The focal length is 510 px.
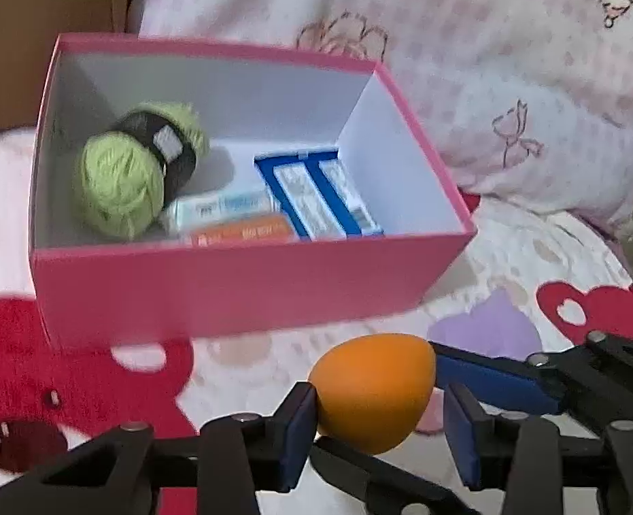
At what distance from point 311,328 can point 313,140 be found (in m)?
0.210

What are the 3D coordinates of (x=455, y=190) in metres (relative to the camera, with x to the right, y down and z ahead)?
(0.101, -0.049, 0.360)

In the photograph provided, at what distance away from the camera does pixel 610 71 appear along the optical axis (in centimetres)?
48.7

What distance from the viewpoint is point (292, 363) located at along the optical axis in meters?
0.355

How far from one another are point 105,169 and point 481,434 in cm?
29.6

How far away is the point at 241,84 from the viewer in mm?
419

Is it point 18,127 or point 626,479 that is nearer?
point 626,479

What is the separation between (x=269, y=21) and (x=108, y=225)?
0.226 metres

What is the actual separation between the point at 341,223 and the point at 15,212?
0.878ft

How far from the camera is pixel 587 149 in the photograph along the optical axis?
1.711 ft

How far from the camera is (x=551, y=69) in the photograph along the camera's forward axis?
484 mm

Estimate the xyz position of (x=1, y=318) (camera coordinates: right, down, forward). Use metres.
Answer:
(-0.217, 0.039, 0.297)

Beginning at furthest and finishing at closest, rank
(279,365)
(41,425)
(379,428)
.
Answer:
(279,365)
(41,425)
(379,428)

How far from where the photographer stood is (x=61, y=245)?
1.130 ft

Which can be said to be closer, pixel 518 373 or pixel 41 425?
pixel 518 373

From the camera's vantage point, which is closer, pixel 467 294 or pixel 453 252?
pixel 453 252

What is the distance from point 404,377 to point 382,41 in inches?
15.36

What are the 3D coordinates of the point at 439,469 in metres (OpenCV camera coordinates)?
(0.084, 0.149, 0.327)

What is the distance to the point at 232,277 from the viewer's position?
0.290 meters

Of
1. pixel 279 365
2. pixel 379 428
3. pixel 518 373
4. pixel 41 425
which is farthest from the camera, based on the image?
pixel 279 365

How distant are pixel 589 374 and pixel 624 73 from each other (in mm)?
493

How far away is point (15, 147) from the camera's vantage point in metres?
0.379

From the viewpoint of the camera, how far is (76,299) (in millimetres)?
260
